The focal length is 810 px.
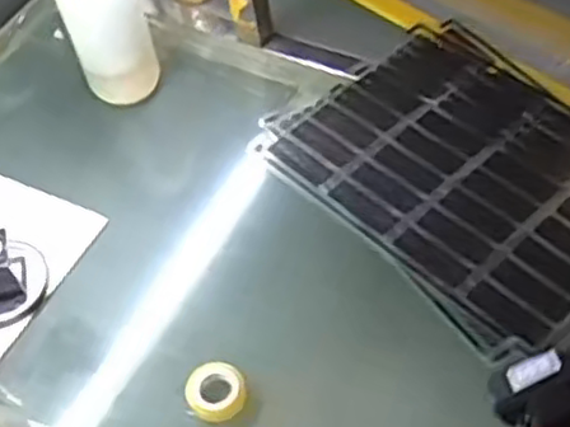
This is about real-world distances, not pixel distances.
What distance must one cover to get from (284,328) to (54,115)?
0.37 m

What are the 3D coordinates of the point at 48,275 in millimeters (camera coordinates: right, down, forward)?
(-205, 54, 705)

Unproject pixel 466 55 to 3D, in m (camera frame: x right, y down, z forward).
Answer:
(0.186, -0.162, 0.831)

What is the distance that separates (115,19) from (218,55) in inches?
5.27

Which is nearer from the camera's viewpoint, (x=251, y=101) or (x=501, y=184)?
(x=501, y=184)

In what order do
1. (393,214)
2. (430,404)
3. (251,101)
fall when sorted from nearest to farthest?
(430,404), (393,214), (251,101)

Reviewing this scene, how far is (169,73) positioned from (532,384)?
21.86 inches

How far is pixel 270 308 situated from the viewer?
0.65 meters

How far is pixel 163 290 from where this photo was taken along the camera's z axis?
2.268 ft

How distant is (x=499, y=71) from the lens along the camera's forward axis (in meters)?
0.81

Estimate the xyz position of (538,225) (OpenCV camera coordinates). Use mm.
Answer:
(217, 10, 683)

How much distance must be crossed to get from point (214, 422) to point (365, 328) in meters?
0.14

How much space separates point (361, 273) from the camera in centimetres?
67.4

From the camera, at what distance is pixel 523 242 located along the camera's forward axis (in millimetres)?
674

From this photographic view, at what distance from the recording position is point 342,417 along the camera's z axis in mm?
598

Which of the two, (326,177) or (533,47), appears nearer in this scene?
(326,177)

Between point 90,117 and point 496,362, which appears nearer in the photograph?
point 496,362

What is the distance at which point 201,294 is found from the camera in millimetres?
677

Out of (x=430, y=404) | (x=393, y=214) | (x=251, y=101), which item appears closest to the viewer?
(x=430, y=404)

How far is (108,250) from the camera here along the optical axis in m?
0.73

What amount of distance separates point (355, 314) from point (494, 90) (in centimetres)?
29.5

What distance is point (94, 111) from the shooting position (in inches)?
33.19

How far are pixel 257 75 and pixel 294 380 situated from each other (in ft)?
1.18
